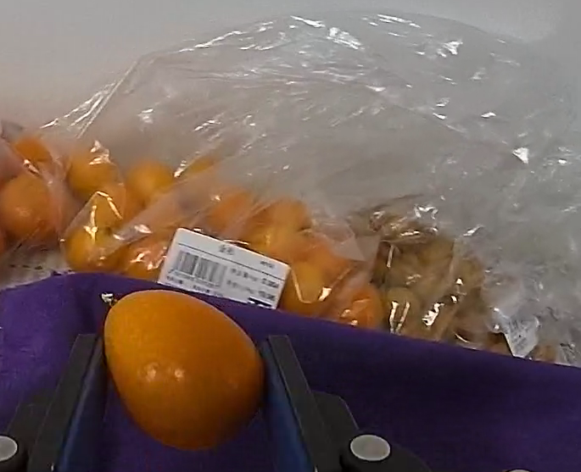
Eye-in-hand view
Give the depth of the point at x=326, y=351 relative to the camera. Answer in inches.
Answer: ~9 in.
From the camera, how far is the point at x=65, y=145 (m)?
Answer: ~0.23 m.
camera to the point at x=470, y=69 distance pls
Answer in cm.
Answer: ~23 cm.
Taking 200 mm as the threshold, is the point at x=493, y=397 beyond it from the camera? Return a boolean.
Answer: True
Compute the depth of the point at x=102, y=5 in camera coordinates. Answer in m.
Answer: ~0.26 m.
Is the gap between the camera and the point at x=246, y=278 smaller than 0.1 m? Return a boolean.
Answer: False
